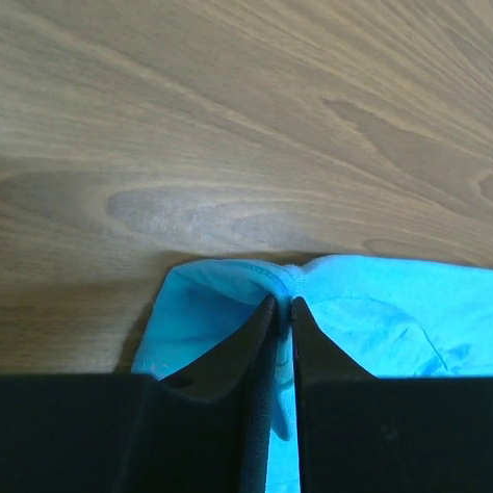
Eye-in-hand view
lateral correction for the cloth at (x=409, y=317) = Right.
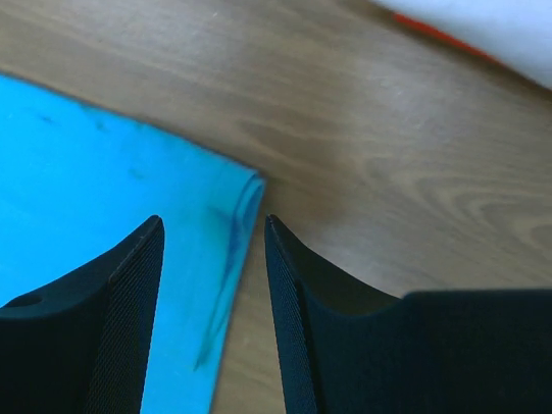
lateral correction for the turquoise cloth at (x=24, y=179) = Left.
